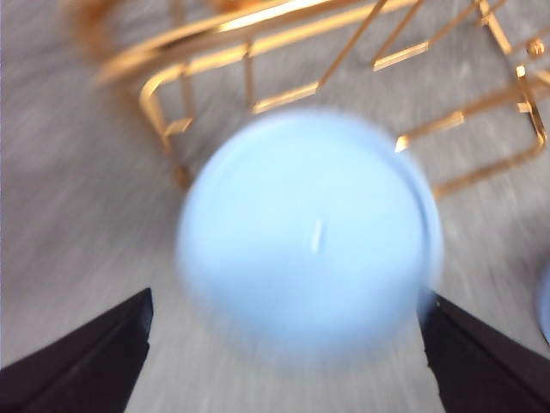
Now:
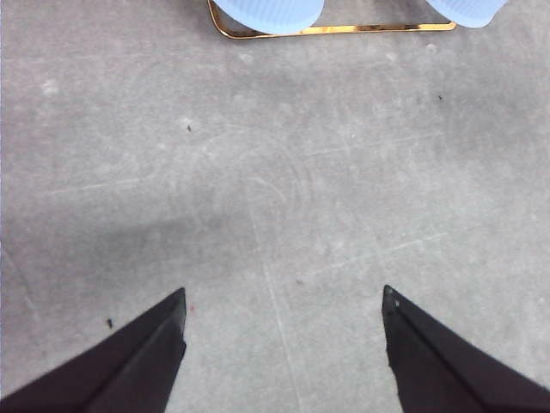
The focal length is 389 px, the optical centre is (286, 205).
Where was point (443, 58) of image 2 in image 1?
[526, 201]
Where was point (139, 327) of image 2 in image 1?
on the gripper
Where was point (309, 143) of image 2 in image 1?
[352, 384]
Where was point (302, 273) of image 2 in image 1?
out of view
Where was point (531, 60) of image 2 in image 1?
out of view
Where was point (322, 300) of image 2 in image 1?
out of view
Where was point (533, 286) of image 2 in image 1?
out of view
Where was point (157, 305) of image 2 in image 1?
on the gripper
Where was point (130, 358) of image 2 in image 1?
on the gripper
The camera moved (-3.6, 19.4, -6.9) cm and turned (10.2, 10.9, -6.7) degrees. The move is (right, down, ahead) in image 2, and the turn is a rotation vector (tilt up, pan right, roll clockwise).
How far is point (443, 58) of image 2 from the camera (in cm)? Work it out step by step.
In image 1: (526, 201)
Lens distortion: small
With the camera's turn undone = (526, 201) rotated by (-10.2, -10.9, 6.7) degrees = (432, 290)
Parallax in y = 290 - 58 = 232 px
Pixels from centre = 290 - 205 = 85 px
Depth = (focal length * move down - pixels from centre * move ahead) / parallax = (389 * 19.4 - 85 * (-6.9)) / 232 = (7546.6 - (-586.5)) / 232 = 8133.1 / 232 = 35.1 cm
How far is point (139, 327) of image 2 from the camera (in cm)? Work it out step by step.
In image 1: it moves with the camera, so can't triangulate
Estimated depth: about 9.8 cm
